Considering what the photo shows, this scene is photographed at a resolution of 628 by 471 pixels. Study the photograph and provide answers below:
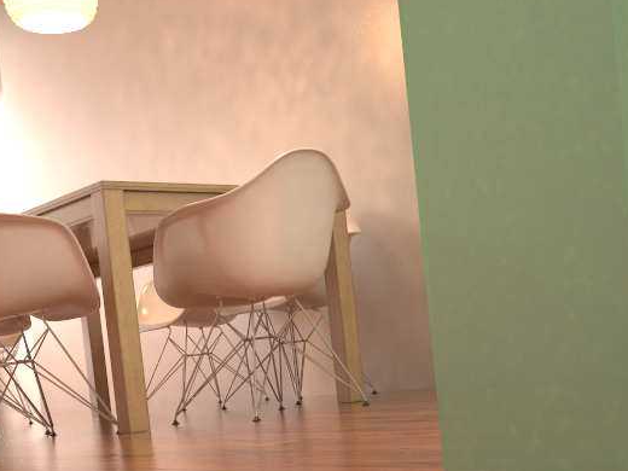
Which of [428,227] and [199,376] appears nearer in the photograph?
[428,227]

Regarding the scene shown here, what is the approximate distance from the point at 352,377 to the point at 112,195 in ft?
3.33

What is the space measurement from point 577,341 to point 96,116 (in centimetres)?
628

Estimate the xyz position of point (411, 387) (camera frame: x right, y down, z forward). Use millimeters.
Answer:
(445, 689, 4837)

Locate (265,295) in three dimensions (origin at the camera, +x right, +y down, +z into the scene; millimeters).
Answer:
(-165, 203, 3632)

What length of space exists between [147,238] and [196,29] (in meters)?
1.76

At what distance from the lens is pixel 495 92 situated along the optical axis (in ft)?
3.57

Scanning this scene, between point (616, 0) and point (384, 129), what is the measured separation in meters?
4.01

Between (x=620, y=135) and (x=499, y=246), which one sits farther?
(x=499, y=246)

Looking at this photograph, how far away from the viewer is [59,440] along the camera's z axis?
345 centimetres

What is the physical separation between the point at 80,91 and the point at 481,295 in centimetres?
637

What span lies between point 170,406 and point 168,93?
1793mm

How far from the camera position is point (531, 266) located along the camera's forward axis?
1.05 meters

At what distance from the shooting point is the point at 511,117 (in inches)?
42.2

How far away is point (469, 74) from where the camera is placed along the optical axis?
1117mm

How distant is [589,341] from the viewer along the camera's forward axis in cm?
99

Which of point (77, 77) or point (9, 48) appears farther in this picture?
point (9, 48)

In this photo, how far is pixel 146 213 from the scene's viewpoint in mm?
3589

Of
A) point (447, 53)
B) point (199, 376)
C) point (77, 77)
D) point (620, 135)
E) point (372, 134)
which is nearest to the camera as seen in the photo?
point (620, 135)

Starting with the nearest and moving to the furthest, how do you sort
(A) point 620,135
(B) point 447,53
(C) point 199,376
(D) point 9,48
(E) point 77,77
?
1. (A) point 620,135
2. (B) point 447,53
3. (C) point 199,376
4. (E) point 77,77
5. (D) point 9,48

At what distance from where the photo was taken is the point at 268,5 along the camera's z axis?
5629mm

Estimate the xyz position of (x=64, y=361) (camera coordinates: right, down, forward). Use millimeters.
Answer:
(-1746, 881, 7471)

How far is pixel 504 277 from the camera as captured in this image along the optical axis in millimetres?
1076
